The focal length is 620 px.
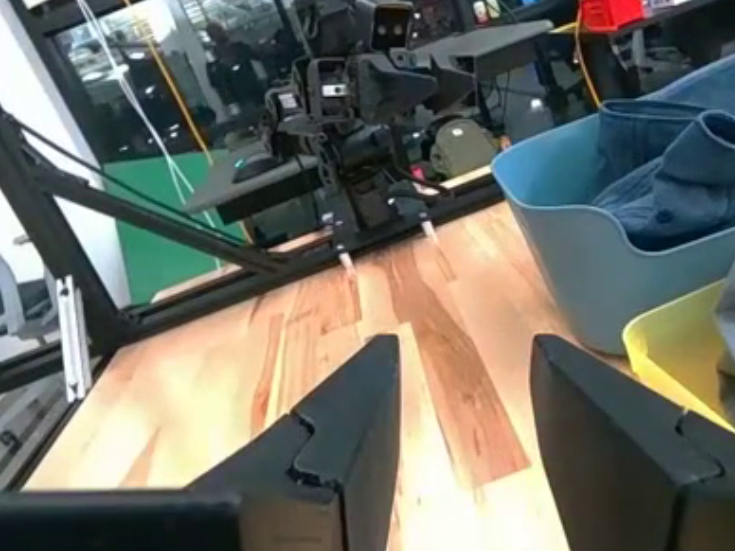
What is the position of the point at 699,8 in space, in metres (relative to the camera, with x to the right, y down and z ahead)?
(1.240, -0.996, 2.151)

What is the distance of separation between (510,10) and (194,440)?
3.593 m

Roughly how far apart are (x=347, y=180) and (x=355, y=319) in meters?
0.208

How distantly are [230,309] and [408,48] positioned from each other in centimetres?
38.3

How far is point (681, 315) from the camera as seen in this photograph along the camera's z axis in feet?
1.008

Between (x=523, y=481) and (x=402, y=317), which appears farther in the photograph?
(x=402, y=317)

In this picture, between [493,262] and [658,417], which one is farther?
[493,262]

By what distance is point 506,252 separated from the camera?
61.2cm

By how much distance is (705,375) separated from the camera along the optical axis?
0.317 m

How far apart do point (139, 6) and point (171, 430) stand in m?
3.661

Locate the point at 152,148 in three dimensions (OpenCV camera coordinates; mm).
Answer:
(-1307, -780, 3834)

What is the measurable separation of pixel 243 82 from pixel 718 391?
12.396ft

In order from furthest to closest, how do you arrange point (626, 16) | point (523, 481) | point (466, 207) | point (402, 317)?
1. point (626, 16)
2. point (466, 207)
3. point (402, 317)
4. point (523, 481)

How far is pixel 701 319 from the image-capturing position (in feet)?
1.013

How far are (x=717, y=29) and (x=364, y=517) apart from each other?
3147 millimetres

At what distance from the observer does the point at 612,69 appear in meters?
2.498

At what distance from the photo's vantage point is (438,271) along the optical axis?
2.094ft

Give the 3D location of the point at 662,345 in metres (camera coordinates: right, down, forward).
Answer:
(0.154, 0.037, 0.310)

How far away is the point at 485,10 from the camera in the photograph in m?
3.521

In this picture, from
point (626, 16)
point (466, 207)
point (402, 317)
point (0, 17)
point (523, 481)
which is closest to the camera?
point (523, 481)

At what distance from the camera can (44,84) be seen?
365.6 centimetres

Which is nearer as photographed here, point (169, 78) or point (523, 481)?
point (523, 481)

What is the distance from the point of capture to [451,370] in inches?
18.17
